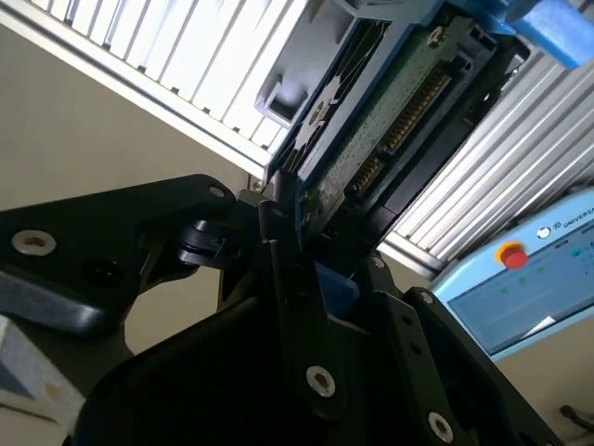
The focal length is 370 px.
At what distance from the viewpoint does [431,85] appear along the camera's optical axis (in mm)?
105

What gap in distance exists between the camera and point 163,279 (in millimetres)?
101

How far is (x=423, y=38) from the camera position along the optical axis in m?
0.11

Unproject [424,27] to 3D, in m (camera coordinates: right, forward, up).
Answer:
(0.041, 0.115, 0.061)

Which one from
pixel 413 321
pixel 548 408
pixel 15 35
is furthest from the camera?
pixel 548 408

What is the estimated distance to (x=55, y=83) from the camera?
3.911 feet

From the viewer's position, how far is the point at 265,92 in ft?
1.37

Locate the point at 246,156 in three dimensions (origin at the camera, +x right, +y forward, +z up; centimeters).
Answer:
(-6.2, 46.9, 8.2)

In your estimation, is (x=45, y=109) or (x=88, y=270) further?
(x=45, y=109)

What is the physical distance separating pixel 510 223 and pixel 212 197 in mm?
512

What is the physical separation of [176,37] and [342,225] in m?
0.37

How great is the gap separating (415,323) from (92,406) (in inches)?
2.92

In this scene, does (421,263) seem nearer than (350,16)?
No

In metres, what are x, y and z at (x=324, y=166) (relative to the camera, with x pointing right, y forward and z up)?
(0.011, 0.144, 0.021)

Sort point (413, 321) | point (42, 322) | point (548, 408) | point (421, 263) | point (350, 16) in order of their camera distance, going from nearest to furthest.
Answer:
point (42, 322) < point (413, 321) < point (350, 16) < point (421, 263) < point (548, 408)

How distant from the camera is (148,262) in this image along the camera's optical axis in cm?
9.5

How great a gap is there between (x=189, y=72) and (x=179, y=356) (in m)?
0.41

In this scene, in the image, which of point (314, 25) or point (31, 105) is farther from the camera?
point (31, 105)

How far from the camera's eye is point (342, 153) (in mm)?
134

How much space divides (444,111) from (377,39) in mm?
63

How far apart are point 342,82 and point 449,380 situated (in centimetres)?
12.8

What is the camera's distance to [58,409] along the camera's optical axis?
6.1 cm

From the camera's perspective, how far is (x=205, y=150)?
131.1 cm
